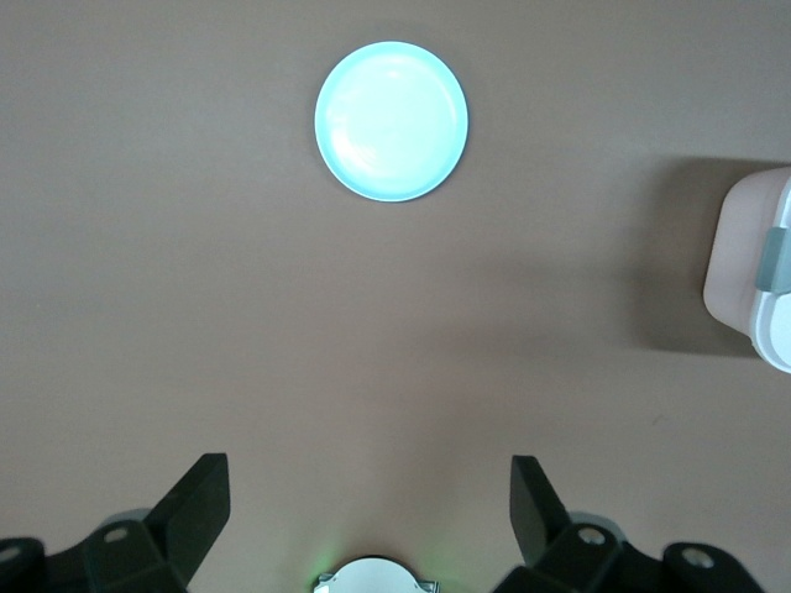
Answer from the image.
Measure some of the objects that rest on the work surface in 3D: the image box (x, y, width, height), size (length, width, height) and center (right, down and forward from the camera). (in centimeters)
- light blue plate: [315, 42, 153, 159], [18.2, 18.0, 1.5], [-0.4, -21.1, 59.1] cm

